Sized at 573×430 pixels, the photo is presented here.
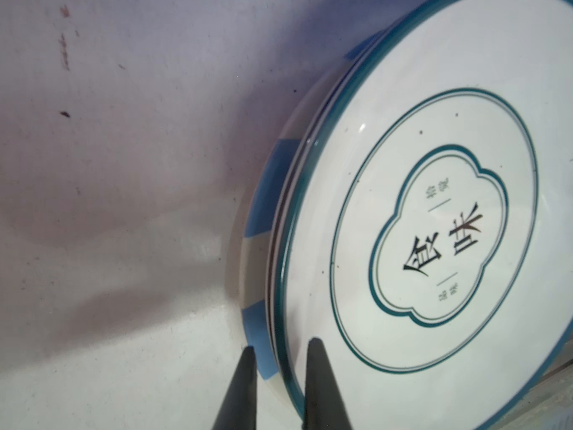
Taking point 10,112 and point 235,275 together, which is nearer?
point 10,112

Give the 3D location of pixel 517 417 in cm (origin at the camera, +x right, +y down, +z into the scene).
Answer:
(19.6, 16.2, 26.7)

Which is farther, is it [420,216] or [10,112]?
[420,216]

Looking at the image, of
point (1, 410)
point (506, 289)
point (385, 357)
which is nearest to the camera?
point (1, 410)

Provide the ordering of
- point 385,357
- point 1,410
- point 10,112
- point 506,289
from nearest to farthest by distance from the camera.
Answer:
point 10,112 < point 1,410 < point 385,357 < point 506,289

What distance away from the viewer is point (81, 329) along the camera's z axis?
10.6cm

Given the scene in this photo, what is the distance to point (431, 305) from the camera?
15.1 centimetres

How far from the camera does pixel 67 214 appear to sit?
0.307 feet

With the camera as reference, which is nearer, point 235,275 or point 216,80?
point 216,80

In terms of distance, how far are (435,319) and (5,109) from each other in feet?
0.646

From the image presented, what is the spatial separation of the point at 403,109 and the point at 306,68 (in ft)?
0.132

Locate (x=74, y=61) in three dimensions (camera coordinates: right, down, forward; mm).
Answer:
(-68, -46, 83)

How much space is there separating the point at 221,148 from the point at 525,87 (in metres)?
0.134

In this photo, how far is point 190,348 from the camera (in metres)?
0.127

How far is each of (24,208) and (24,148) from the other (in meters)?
0.019

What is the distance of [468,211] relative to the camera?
145 mm

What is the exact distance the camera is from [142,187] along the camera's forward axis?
101mm

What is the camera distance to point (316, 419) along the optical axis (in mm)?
68

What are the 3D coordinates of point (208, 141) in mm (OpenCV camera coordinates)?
(-30, -27, 106)

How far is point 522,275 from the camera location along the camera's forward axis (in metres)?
0.175

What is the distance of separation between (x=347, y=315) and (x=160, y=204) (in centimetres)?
8.9

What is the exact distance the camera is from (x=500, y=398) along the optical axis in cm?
18.3

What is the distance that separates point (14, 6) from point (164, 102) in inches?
1.84
